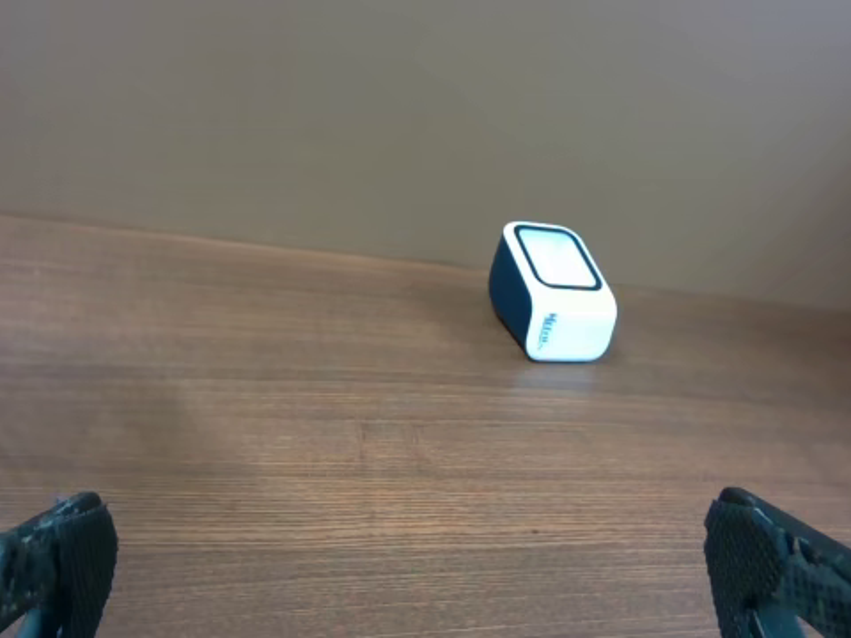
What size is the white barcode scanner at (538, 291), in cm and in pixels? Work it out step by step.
True span ≈ 11.2 cm
Endpoints: (490, 291), (610, 291)
Apparent span = 610 - 490 = 120 px
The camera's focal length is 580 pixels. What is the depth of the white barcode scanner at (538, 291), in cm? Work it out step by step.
Depth = focal length * true span / apparent span = 580 * 11.2 / 120 = 54.1 cm
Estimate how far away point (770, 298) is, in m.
0.790
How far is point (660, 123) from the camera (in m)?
0.629
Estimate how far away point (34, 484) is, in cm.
29.9
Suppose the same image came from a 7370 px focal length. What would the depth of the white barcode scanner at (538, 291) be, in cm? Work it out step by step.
Depth = focal length * true span / apparent span = 7370 * 11.2 / 120 = 687.9 cm
